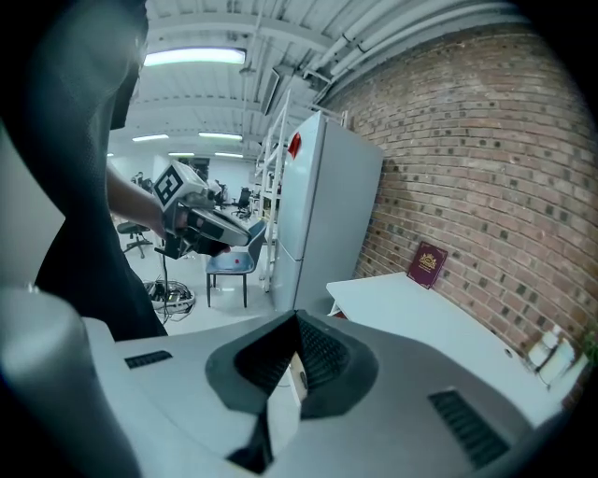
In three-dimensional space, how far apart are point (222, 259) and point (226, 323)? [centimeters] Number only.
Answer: 55.3
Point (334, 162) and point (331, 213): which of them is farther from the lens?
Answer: point (331, 213)
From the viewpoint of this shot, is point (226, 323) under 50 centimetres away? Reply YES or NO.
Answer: NO
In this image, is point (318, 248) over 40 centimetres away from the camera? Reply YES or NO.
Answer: YES
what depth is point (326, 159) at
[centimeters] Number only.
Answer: 67.9
